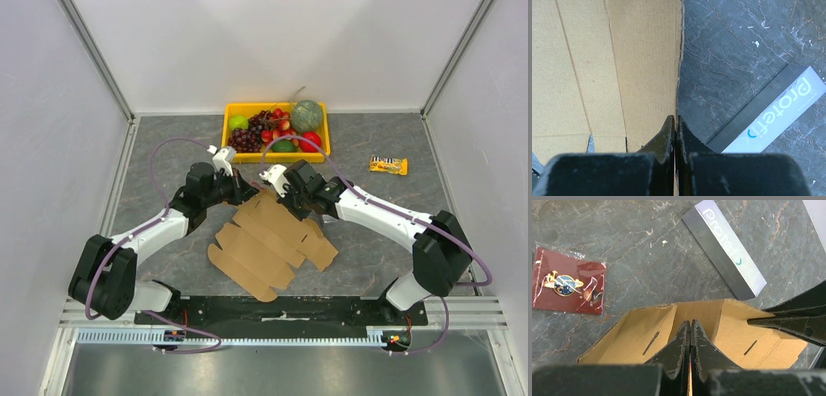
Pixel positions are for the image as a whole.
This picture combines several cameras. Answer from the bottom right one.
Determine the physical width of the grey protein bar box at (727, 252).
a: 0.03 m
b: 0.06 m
b
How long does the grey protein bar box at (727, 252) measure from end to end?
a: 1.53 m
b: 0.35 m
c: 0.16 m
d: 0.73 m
c
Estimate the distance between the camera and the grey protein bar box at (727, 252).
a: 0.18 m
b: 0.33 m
b
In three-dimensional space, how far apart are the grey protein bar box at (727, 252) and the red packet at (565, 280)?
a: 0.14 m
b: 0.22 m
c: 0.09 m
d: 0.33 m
b
